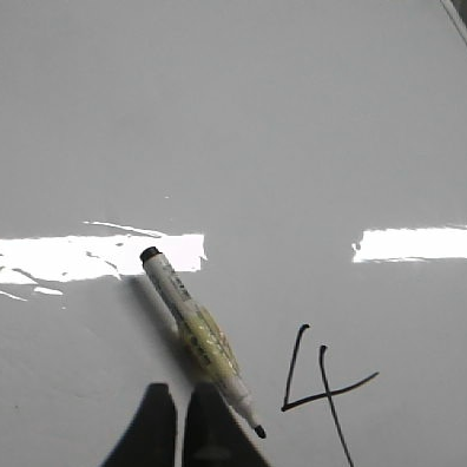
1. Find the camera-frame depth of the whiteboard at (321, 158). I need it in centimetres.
About 47.4 cm.
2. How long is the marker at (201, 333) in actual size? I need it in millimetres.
About 113 mm.
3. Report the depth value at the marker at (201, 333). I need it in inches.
About 13.5 in.
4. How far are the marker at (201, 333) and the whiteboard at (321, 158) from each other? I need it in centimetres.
About 20.8 cm.
